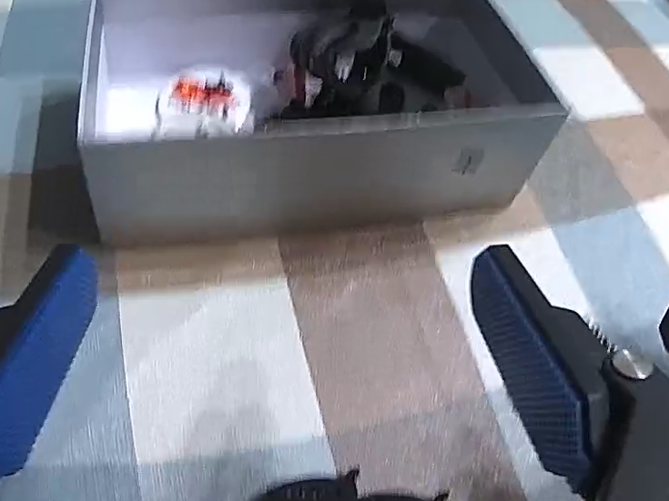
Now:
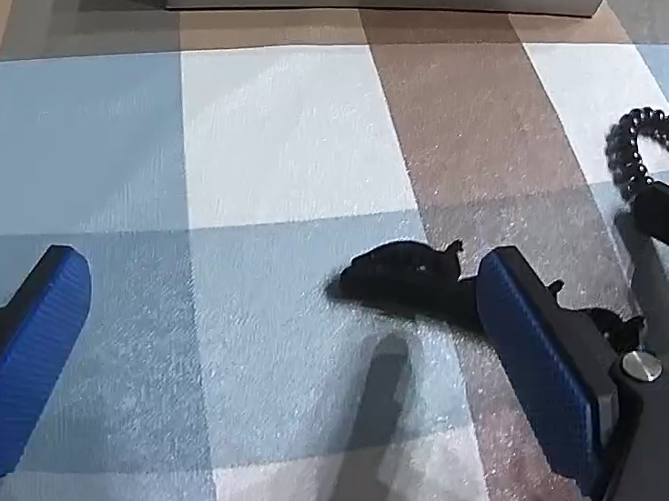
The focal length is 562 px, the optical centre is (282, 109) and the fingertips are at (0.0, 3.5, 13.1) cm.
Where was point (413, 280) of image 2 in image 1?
out of view
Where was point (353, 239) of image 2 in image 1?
[270, 466]
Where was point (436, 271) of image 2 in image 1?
[338, 494]
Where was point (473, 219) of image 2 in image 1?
[376, 439]
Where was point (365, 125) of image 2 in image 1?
[281, 363]
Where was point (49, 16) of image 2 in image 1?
[1, 256]
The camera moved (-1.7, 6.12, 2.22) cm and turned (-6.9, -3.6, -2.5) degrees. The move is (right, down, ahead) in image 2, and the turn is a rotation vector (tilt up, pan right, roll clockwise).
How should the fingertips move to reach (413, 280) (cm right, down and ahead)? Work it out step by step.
Match in image 1: out of view, so can't triangulate
Estimated depth ~ 13.1 cm
Right of the camera ~ 3.2 cm
Down from the camera ~ 4.2 cm
Offset = (right, down, depth) - fingertips = (3.2, 4.2, 13.1) - (0.0, 3.5, 13.1) = (3.2, 0.7, 0.0) cm
Between the fingers? maybe
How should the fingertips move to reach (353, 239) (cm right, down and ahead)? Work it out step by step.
Match in image 1: (270, 466)
Lens distortion: too large to triangulate
Estimated depth ~ 14.6 cm
Right of the camera = (x - centre x) * depth / focal length = (353 - 282) * 14.6 / 562 = 1.8 cm
Down from the camera = (y - centre y) * depth / focal length = (239 - 109) * 14.6 / 562 = 3.4 cm
Offset = (right, down, depth) - fingertips = (1.8, 3.4, 14.6) - (0.0, 3.5, 13.1) = (1.8, -0.1, 1.5) cm
Between the fingers? maybe
